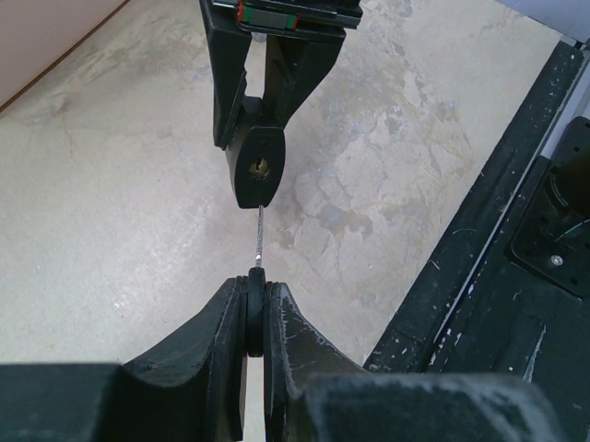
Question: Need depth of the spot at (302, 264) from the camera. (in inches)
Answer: The spot at (302, 264) sits about 12.6 inches away.

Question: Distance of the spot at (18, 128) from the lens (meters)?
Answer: 0.346 meters, roughly.

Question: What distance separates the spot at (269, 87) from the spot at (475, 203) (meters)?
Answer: It's about 0.229 meters.

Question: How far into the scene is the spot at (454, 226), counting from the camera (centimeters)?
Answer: Roughly 35.6 centimeters.

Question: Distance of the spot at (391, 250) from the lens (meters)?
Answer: Around 0.337 meters.

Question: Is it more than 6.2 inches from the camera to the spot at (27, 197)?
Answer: yes

